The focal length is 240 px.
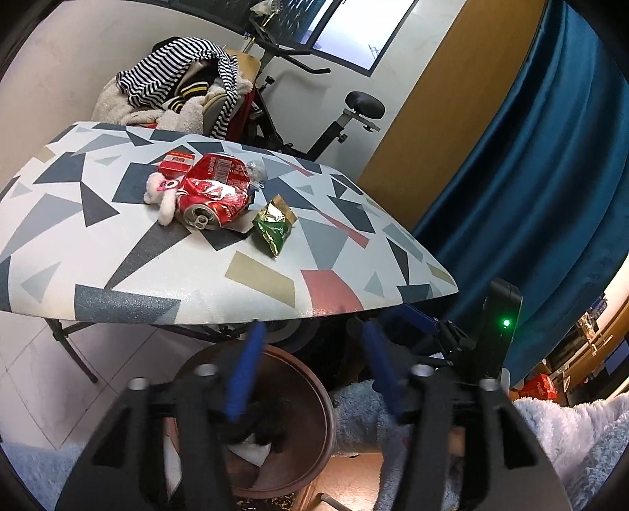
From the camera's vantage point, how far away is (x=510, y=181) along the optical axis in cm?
50.4

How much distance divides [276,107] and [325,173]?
95.5cm

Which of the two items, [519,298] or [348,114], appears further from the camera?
[348,114]

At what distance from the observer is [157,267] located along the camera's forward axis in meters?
0.22

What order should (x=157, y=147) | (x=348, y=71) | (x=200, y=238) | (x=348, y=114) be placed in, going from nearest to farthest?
(x=200, y=238)
(x=157, y=147)
(x=348, y=114)
(x=348, y=71)

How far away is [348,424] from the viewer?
44.0 cm

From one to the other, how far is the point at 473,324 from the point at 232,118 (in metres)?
1.19

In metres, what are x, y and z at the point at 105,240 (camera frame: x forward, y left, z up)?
(0.205, 0.242, 0.025)

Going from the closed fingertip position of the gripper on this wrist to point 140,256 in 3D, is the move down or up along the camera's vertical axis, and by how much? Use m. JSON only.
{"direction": "up", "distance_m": 0.040}

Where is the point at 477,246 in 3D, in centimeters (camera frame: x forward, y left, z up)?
(53.2, -43.5, 3.9)

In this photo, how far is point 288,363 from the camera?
1.288ft

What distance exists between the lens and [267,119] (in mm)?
1135

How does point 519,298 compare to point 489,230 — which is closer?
point 519,298

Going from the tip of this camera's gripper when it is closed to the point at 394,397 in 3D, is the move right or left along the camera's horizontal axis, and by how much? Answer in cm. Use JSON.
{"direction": "right", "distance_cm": 2.8}

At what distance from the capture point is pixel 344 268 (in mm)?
376

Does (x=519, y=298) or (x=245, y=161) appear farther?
(x=245, y=161)

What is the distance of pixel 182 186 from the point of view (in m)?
0.28

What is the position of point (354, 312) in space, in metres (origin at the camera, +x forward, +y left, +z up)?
(0.329, -0.058, -0.071)

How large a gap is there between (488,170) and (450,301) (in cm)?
49.3

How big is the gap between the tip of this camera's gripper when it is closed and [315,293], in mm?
179

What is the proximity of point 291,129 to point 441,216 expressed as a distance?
1.08m

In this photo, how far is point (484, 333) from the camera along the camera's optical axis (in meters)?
0.14

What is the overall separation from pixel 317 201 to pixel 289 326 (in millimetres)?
325

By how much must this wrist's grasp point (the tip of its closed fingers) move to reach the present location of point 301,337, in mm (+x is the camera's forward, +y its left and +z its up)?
(505, 31, -173)

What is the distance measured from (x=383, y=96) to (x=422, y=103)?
2.054 ft

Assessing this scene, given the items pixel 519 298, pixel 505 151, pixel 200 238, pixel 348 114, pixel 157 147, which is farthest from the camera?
pixel 348 114

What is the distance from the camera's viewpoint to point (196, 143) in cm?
52.0
